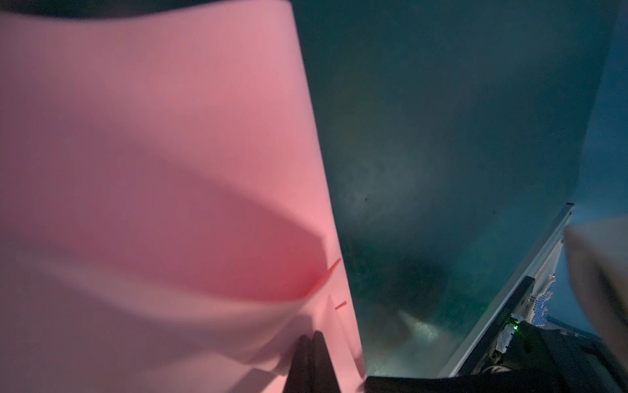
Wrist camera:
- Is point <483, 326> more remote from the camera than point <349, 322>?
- yep
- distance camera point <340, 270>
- 3.8 inches
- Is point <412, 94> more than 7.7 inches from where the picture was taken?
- nope
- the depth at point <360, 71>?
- 3.1 inches
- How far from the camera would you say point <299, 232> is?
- 3.1 inches
